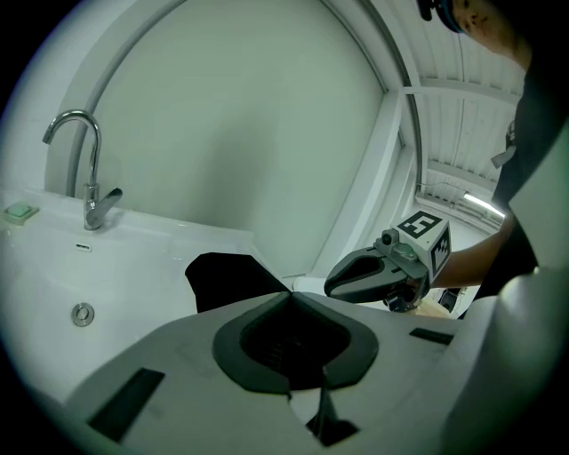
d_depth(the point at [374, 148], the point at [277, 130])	38.7 cm
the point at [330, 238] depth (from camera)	109.8 cm
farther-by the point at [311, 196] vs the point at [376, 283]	67.7 cm
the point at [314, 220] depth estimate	92.3 cm
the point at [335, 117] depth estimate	66.7 cm
